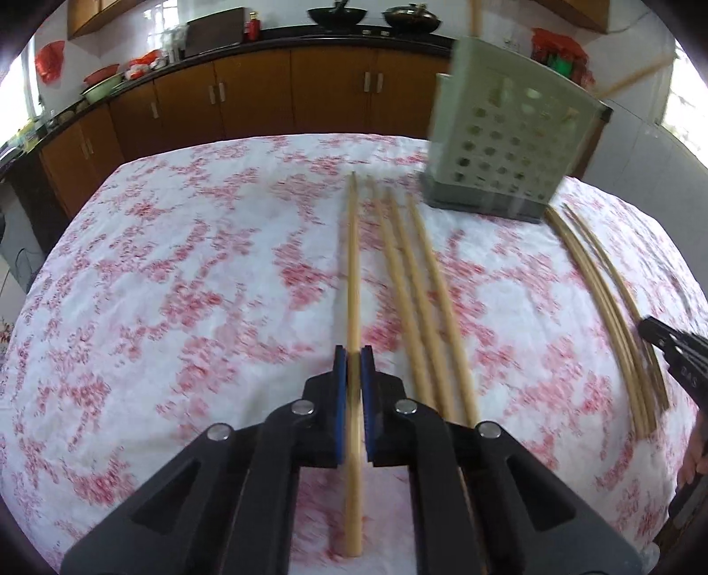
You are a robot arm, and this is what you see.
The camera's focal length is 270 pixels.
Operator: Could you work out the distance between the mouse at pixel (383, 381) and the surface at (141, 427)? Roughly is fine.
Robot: Mouse not found.
Operator: Kindly provide the distance between the surface at (173, 446) and the surface at (258, 269). Roughly is fine.
Robot: About 4 in.
Operator: At which pixel can you see a green perforated utensil holder, and how far away, in inches?
Robot: (508, 146), 6 in
Operator: Tell me which of the surface at (487, 256) and the surface at (147, 180) is more distant from the lens.
Robot: The surface at (147, 180).
Operator: how far away is the long wooden chopstick at pixel (352, 274) from the camera in this shot
Roughly is fine.
Robot: About 6 in.
Operator: Can you see the floral tablecloth?
Robot: Yep.
